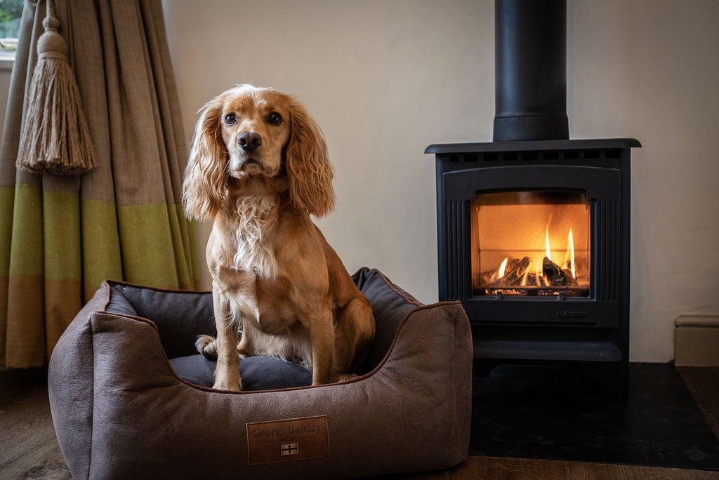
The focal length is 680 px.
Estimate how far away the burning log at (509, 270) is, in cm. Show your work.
Endpoints: (489, 284), (530, 259)
Physical span ≈ 16.7 cm
Span in the image = sqrt((530 - 489)^2 + (284 - 259)^2) = 48 px
Distance from the camera = focal length * physical span / span in the image = 680 * 16.7 / 48 = 236.6 cm
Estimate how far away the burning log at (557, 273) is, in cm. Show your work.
Endpoints: (542, 273), (572, 273)
Physical span ≈ 10.3 cm
Span in the image = 572 - 542 = 30 px
Distance from the camera = focal length * physical span / span in the image = 680 * 10.3 / 30 = 233.5 cm
